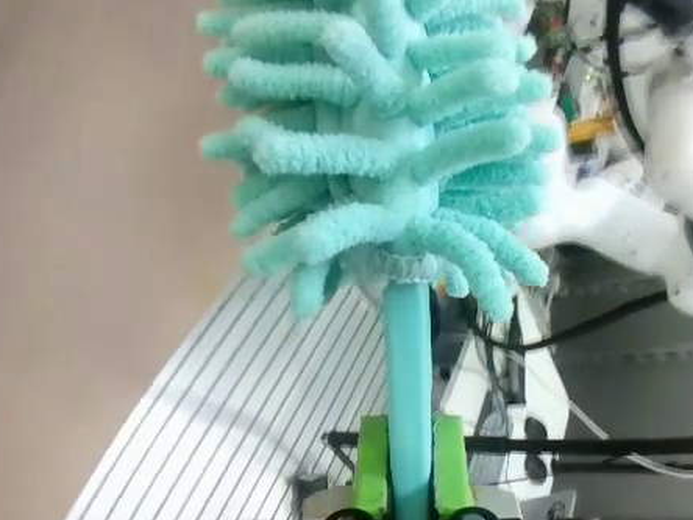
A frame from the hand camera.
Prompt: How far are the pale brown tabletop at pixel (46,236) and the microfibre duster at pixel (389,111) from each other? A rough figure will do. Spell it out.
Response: forty-eight centimetres

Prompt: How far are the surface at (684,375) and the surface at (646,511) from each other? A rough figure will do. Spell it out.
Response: eighty-two centimetres

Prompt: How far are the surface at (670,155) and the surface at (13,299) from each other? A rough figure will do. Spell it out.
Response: sixty-two centimetres

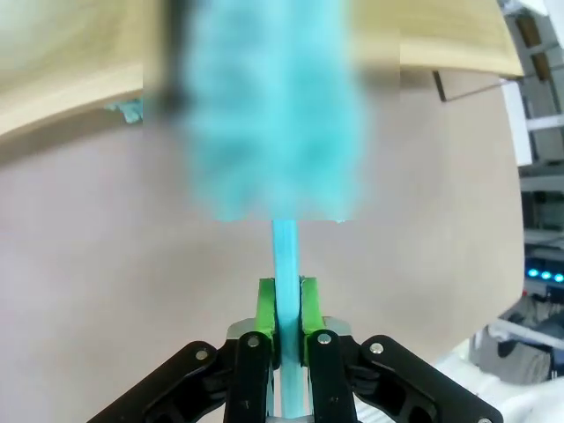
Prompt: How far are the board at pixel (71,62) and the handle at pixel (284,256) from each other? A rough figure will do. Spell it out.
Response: eighteen centimetres

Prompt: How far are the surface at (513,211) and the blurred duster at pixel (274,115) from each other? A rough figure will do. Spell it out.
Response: sixty-four centimetres

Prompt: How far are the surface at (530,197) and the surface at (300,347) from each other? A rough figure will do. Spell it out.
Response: two hundred twenty-three centimetres

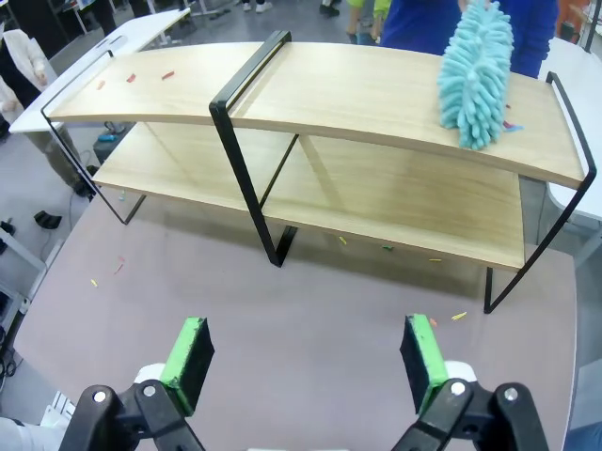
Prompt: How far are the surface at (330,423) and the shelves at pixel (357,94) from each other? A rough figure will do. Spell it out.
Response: forty-seven centimetres

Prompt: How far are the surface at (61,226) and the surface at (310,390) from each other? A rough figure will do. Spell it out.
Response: two hundred forty-five centimetres

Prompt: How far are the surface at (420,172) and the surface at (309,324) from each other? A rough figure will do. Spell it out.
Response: thirty-one centimetres

